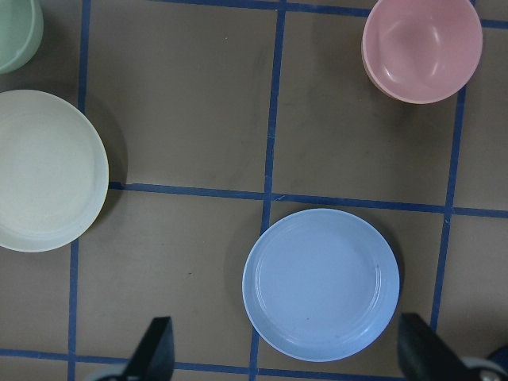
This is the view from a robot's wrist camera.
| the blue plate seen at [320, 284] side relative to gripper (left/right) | right |
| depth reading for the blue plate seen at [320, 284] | 49 centimetres |
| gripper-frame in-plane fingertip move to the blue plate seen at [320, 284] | right by 7 centimetres, then down by 10 centimetres |
